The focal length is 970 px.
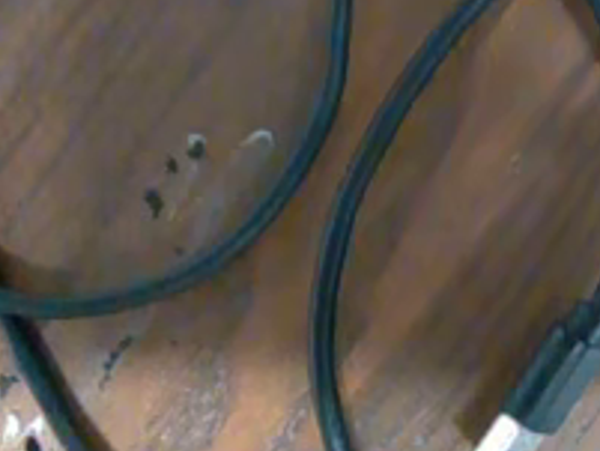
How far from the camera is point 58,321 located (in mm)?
193

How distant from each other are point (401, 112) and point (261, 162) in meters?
0.03

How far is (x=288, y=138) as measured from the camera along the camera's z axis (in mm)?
185

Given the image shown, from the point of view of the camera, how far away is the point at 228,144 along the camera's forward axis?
18.8cm

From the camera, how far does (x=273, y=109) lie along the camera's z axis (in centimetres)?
18.6

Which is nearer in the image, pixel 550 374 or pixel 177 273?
pixel 550 374

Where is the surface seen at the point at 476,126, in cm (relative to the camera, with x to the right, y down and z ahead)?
(3.2, -1.8, 17.5)

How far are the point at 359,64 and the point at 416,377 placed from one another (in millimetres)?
59

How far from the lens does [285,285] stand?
182 millimetres

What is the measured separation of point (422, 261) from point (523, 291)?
1.9 centimetres

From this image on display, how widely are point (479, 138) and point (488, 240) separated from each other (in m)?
0.02

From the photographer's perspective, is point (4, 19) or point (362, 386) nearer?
point (362, 386)

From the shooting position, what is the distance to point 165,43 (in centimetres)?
19.3

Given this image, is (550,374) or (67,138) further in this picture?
(67,138)

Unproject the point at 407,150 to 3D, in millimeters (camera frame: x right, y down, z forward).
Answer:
(20, -14, 178)

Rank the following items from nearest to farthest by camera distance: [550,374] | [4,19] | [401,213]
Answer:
[550,374], [401,213], [4,19]

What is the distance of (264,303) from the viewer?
18.3 cm

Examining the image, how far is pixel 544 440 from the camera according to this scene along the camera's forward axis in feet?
0.52

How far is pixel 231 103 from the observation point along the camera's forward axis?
0.619ft

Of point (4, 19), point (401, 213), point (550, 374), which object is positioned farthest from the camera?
point (4, 19)

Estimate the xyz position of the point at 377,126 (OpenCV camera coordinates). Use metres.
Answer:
(0.014, -0.018, 0.177)

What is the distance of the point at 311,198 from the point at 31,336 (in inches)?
2.24

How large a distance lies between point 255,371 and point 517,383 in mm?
49
